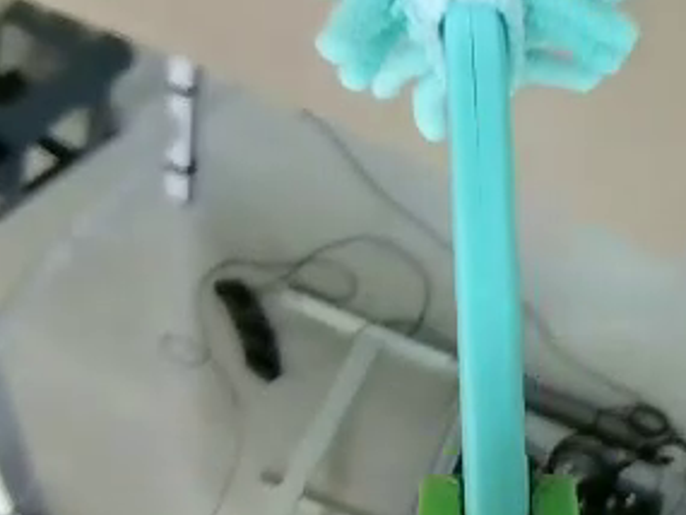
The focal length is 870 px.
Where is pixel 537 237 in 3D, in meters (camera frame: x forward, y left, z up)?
(1.729, -0.391, 0.042)

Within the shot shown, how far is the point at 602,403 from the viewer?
197.7 cm

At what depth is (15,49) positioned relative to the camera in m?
1.976

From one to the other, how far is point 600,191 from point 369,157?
1.261 meters

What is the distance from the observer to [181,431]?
9.795 ft

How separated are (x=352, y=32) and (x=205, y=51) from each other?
487 mm

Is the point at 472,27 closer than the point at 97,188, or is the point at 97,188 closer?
the point at 472,27

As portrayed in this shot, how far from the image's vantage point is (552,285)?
179.7 centimetres

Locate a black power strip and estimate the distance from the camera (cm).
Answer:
(249, 323), 232.6 cm

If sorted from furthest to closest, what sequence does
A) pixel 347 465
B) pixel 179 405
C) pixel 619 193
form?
pixel 179 405, pixel 347 465, pixel 619 193

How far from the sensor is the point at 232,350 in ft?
8.179

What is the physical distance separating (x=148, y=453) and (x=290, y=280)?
1420 mm

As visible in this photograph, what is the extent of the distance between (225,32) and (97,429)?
295.4cm

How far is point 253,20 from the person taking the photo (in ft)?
1.879

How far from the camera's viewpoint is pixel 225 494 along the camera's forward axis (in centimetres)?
319.8

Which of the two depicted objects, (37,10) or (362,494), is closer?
(37,10)

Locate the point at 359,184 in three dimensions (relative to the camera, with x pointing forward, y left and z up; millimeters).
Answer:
(1856, -34, 156)

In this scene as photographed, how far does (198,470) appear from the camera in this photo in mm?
3149
